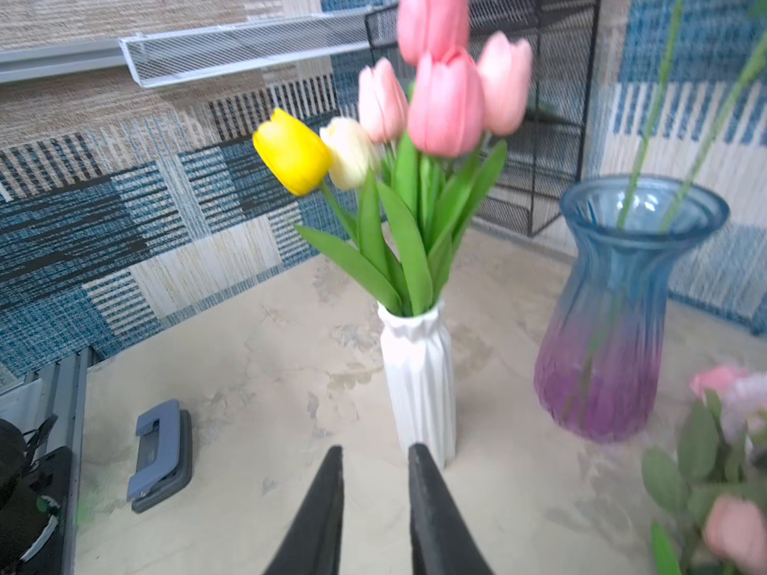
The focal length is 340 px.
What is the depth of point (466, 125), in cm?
16.7
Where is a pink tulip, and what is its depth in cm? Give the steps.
Pixel: (431, 20)
Endpoints: (398, 19), (468, 19)
Size in pixels = 468 - 398 = 70 px
Actual size ≈ 3.6 cm
Distance from the camera = focal length * actual size / size in pixels = 340 * 3.6 / 70 = 17.5 cm
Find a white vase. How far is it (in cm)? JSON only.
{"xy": [415, 339], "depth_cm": 25.8}
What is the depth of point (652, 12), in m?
0.408
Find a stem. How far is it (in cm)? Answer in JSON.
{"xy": [665, 62], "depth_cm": 26.7}
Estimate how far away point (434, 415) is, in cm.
29.9
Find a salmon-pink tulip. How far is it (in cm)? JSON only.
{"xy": [506, 60], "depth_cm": 17.7}
